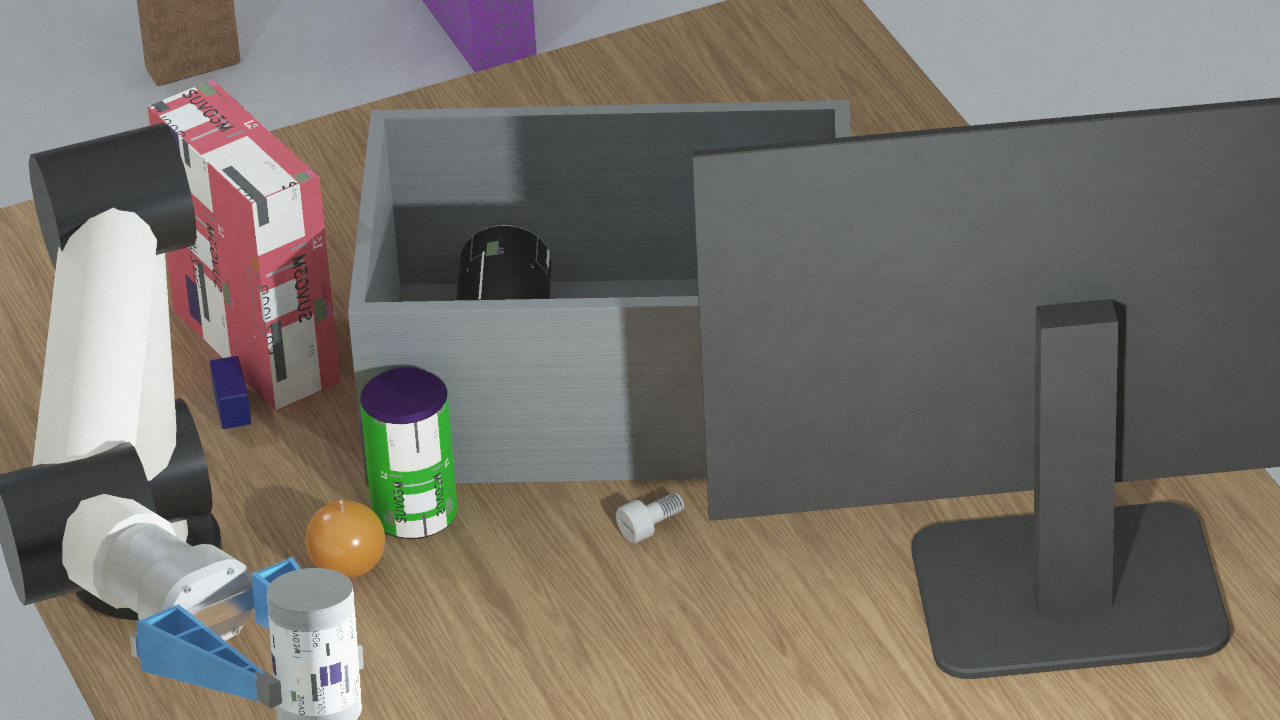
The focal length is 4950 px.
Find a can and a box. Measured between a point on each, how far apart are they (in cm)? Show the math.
Can: pixel (409, 452), depth ≈ 372.3 cm
Box: pixel (252, 248), depth ≈ 381.6 cm
Gap in the image plane ≈ 20.0 cm
Depth gap = 381.6 - 372.3 = 9.3 cm
Distance = sqrt(gap in the image plane^2 + depth gap^2) = sqrt(20.0^2 + 9.3^2) = 22.1 cm
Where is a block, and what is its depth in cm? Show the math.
Location: (230, 392)
Edge pixels: (223, 358), (237, 426)
Span in pixels = sqrt((237 - 223)^2 + (426 - 358)^2) = 69 px
Real span ≈ 5.7 cm
Depth = focal length * real span / span in pixels = 4950 * 5.7 / 69 = 408.9 cm
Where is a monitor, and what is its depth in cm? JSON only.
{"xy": [1004, 358], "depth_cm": 354.8}
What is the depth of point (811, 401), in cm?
355.6
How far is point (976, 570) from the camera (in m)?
3.710
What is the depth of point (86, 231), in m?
3.414
